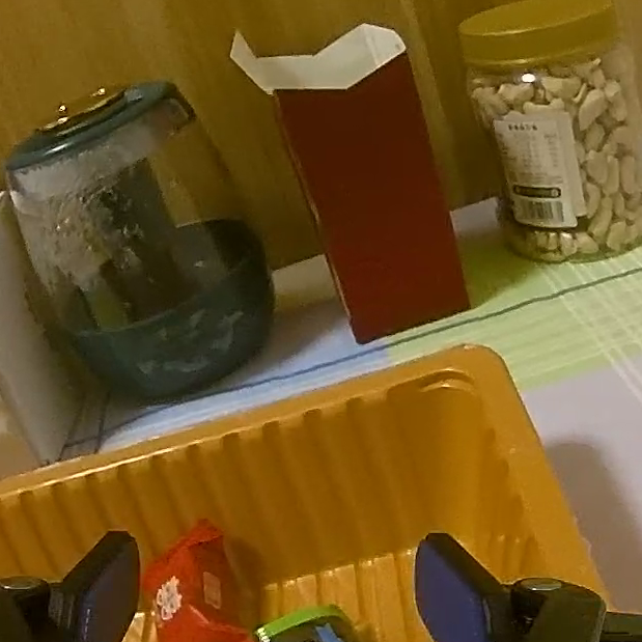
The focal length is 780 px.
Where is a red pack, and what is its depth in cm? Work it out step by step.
Pixel: (191, 612)
Opposite edges: (155, 626), (241, 613)
Apparent span = sqrt((241 - 155)^2 + (626 - 613)^2) = 87 px
Physical span ≈ 3.1 cm
Depth = focal length * physical span / apparent span = 780 * 3.1 / 87 = 27.8 cm
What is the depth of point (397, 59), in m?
0.345
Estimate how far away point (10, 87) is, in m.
0.467
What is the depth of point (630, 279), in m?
0.388
